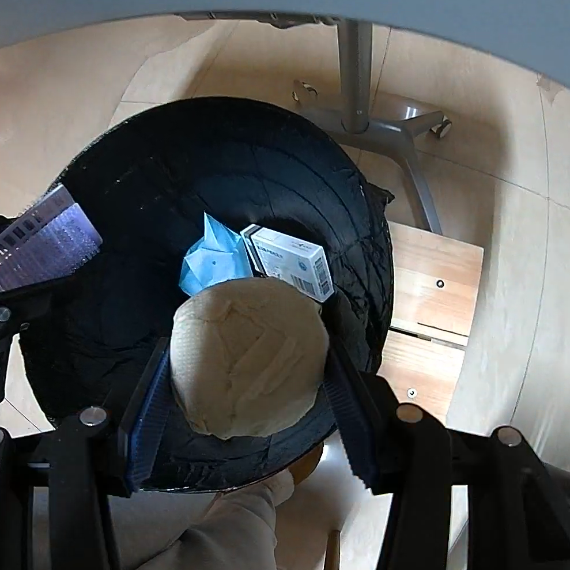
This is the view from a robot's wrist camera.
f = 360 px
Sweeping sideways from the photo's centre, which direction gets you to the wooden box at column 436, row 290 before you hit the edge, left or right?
Right
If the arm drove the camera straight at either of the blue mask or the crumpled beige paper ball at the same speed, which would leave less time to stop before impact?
The crumpled beige paper ball
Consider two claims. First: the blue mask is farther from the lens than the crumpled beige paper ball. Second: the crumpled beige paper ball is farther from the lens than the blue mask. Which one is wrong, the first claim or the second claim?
The second claim
